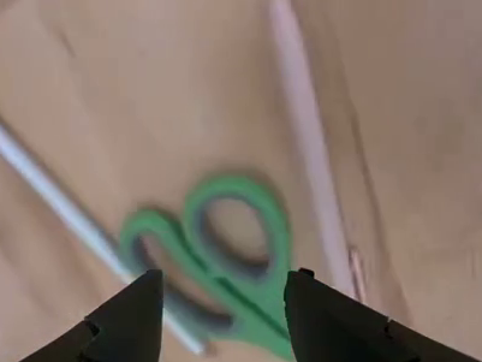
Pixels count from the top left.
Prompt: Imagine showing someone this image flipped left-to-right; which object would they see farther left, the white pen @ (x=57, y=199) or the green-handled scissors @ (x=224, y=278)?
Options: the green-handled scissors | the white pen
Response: the green-handled scissors

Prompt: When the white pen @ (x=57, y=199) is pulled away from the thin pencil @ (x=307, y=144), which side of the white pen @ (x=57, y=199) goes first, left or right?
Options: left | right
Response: left

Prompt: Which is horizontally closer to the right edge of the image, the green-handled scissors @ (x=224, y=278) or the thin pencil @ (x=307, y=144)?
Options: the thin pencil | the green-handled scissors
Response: the thin pencil

